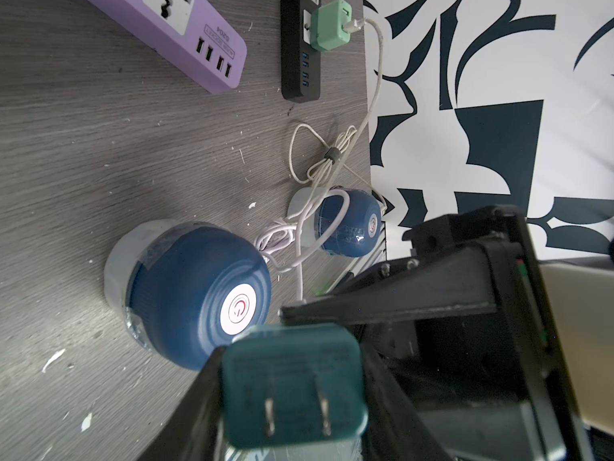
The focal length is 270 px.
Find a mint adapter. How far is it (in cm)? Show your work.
Location: (330, 25)
Edges: (311, 24), (344, 25)
Size in pixels = √((344 − 311)² + (25 − 24)²) = 33 px
True size ≈ 4.3 cm
Depth = focal length × true size / size in pixels = 270 × 4.3 / 33 = 35.2 cm
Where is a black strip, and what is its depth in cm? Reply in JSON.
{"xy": [299, 57], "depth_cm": 33.4}
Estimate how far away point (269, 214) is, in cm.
35.7
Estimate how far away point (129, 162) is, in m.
0.22
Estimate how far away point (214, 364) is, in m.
0.07
